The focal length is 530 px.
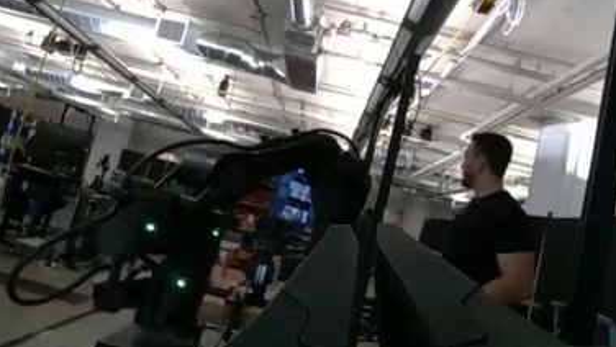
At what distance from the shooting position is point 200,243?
555 mm

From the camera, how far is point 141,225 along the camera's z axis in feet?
1.693

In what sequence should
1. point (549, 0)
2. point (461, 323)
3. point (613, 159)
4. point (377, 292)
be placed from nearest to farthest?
point (461, 323) < point (377, 292) < point (613, 159) < point (549, 0)

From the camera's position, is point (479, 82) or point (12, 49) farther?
point (12, 49)

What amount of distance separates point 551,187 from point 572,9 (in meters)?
1.674

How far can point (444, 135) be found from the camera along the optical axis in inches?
205.17

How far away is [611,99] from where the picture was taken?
2.522ft

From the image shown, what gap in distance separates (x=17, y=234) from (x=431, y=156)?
3945 millimetres

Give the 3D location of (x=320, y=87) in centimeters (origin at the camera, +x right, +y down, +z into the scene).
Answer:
(12.5, -87.4, 537.9)

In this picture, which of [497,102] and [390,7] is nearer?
[390,7]

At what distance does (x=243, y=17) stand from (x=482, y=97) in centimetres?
225.1

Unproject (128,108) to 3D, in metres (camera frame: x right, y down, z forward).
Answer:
(-1.802, -0.651, 5.334)

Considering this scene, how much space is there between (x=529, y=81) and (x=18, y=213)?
4.624m

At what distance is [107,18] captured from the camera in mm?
4766

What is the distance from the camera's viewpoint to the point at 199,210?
55.3 centimetres

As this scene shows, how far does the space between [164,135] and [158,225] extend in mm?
5006

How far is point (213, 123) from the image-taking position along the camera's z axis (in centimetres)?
544.1

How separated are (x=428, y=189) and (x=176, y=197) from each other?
4.769 metres

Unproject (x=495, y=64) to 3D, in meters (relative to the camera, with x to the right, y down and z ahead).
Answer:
(1.512, -0.878, 4.228)

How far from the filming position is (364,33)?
13.823ft

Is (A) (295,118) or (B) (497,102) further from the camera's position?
(A) (295,118)

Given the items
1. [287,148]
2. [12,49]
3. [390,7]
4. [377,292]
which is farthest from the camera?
[12,49]

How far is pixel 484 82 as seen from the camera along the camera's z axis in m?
4.524
